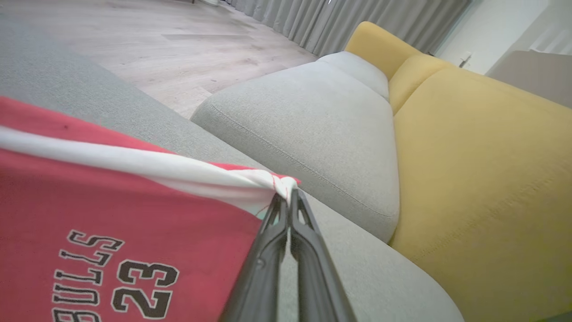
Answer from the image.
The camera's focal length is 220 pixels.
What depth does the camera see the surface at x=379, y=243 at? Use millimetres. Number only. 372
ok so the surface at x=56, y=16 and the surface at x=132, y=95, which one is further away from the camera in this shot surface at x=56, y=16
I need to know which is nearer the camera, the surface at x=127, y=37 or the surface at x=184, y=123. surface at x=184, y=123
depth from camera for the surface at x=362, y=195
Use millimetres. Number only. 487
what is distance of the surface at x=370, y=167 to the camera
Use millimetres. Number only. 567
